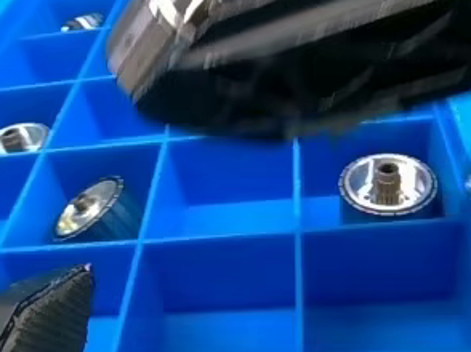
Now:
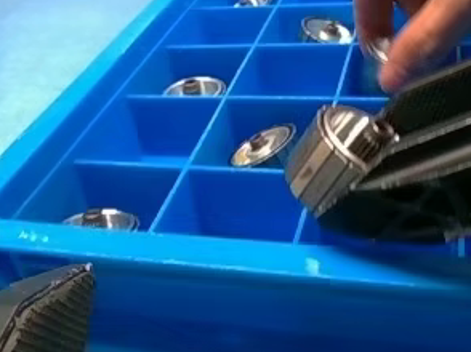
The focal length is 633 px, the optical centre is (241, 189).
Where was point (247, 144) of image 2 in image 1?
[71, 207]
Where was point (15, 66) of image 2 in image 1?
out of view
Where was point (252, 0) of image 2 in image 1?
[81, 22]
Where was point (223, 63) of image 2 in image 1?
[46, 105]
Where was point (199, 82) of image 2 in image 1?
[20, 131]
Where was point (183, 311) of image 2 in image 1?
out of view
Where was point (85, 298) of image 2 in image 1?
on the gripper
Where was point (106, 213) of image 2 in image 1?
out of view
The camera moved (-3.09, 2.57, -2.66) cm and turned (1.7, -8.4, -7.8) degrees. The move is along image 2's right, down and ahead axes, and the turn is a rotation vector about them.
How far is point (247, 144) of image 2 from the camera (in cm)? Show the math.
Same point in image 1: (71, 207)
Lens distortion: small
Without the rotation = (71, 207) rotated by (-1.7, 8.4, 7.8) degrees = (165, 209)
Disparity in x = 165 - 247 = -82 px
Pixels from centre = 165 - 241 = -76 px
Depth = (focal length × move right - pixels from centre × move ahead) / disparity = (633 × (-3.09) - (-76) × (-2.66)) / (-82) = (-1955.97 - 202.16) / (-82) = -2158.13 / (-82) = 26.3 cm
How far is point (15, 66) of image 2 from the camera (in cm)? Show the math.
Same point in image 1: out of view, so can't triangulate
Depth by eye ≈ 43.8 cm
